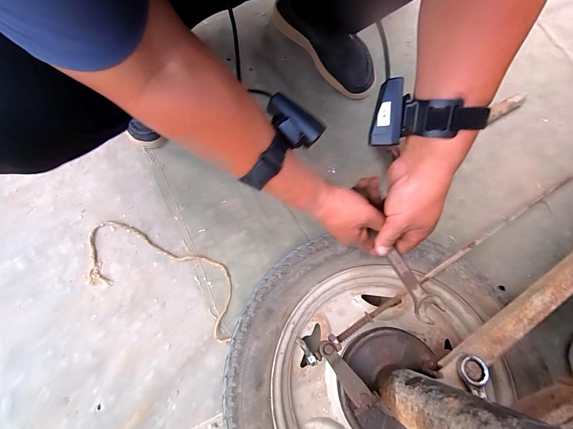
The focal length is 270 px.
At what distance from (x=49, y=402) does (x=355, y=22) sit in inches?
32.65

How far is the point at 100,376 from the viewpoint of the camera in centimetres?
43.7

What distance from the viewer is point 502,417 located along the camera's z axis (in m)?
0.171

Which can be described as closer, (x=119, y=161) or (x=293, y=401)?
(x=293, y=401)

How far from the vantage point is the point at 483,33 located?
0.220 metres

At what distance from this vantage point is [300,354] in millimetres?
401

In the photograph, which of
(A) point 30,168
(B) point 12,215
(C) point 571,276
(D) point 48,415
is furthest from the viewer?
(B) point 12,215

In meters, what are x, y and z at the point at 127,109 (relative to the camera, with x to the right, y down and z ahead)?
(-0.131, -0.087, 0.221)

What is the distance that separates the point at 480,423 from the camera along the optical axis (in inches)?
6.98

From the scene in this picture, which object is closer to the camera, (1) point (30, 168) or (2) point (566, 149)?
(1) point (30, 168)

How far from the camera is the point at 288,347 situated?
1.252 feet

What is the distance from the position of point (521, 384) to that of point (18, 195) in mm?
863

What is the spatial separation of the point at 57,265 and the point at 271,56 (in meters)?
0.569

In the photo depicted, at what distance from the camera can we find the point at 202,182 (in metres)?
0.510

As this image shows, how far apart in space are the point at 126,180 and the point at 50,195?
137 millimetres

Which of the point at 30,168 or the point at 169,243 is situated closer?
the point at 30,168

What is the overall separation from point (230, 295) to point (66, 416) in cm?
31.3

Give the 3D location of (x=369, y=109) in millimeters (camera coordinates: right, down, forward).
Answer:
(172, -218, 552)

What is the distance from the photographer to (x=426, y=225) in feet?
1.003

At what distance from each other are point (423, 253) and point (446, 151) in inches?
7.45

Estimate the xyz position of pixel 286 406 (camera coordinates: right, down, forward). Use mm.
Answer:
(0, 257, 357)

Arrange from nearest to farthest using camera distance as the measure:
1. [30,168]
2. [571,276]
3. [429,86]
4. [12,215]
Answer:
[30,168]
[429,86]
[571,276]
[12,215]

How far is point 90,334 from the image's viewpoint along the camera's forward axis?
1.478 feet
